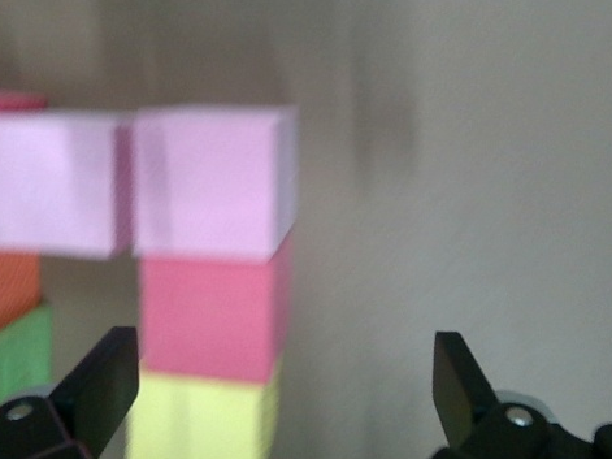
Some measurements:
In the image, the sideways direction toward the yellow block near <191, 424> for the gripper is left.
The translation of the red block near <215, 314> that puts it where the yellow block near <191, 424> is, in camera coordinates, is 12 millimeters left, 53 millimeters down and 7 millimeters forward.
